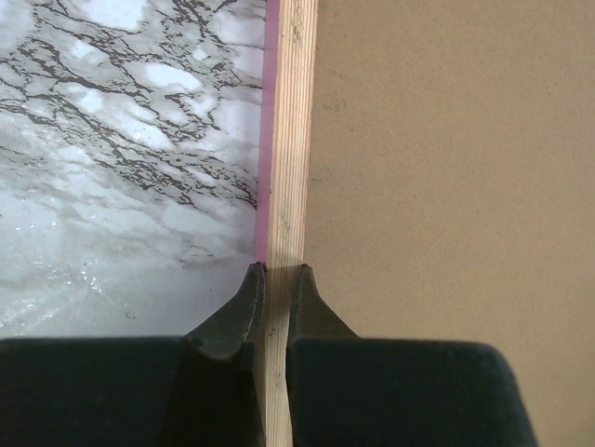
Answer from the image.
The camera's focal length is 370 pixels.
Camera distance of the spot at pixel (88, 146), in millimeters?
132 millimeters

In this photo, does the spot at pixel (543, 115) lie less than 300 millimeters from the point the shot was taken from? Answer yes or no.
Yes

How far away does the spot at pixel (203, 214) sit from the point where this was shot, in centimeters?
15.0 centimeters

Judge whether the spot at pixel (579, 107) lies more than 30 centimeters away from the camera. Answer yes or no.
No

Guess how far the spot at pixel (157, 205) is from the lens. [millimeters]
143 millimeters

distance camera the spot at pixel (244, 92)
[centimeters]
15.0 centimeters

